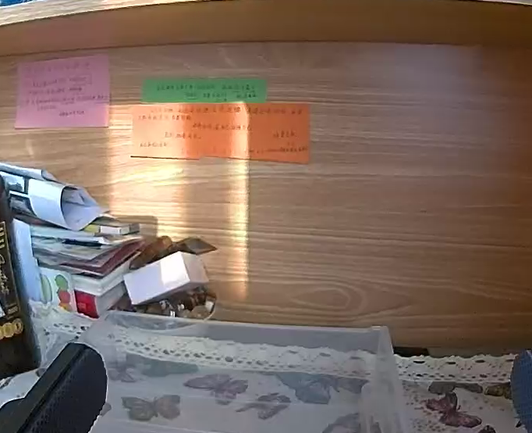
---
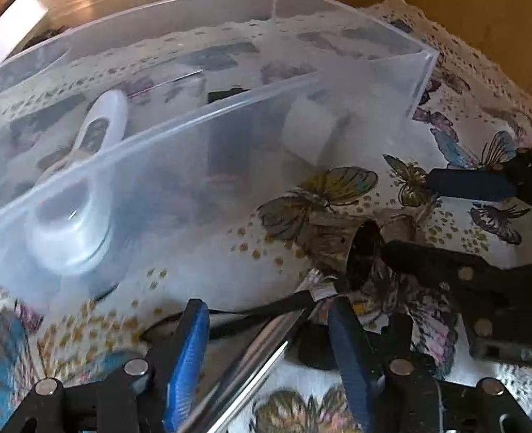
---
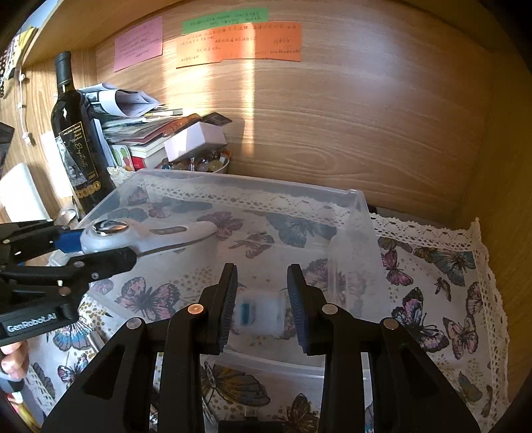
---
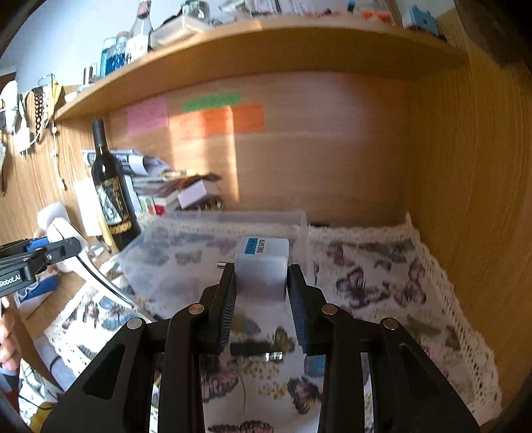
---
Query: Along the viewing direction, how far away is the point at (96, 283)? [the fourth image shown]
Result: 0.164m
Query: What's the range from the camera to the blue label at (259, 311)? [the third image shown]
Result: 0.163m
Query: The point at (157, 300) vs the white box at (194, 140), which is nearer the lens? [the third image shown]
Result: the point at (157, 300)
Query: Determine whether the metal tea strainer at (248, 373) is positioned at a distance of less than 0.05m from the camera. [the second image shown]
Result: no
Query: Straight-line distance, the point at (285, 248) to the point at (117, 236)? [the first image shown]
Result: 0.182m
